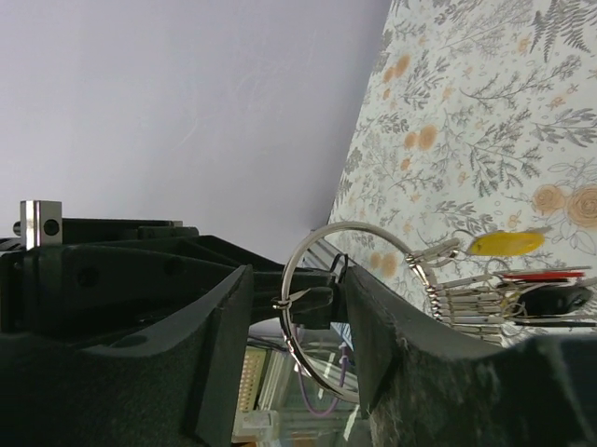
Operator: For pixel column 538, row 214 and pixel column 62, row 58, whose distance to the camera is larger? Tell me briefly.
Robot: It's pixel column 62, row 58.
Operator: From pixel column 300, row 204, how far is pixel column 62, row 58? Tell me briefly.
Robot: My estimate is 20.9 inches.
Operator: How far away does pixel column 478, row 405 sit from the point where this was shot? Tell me briefly.
Robot: About 1.9 inches.
Operator: When you look at this picture and think about how far things are from the camera, which would you say is nearer, pixel column 300, row 204 or pixel column 467, row 118? Tell me briefly.
Robot: The nearer one is pixel column 467, row 118.
Operator: Please identify which of pixel column 429, row 107 and pixel column 368, row 15 is nearest the camera. Tell me briefly.
Robot: Pixel column 429, row 107, it seems.
Operator: What distance is there between pixel column 467, row 118 and pixel column 368, row 15? Tell me briefly.
Robot: ~17.6 inches
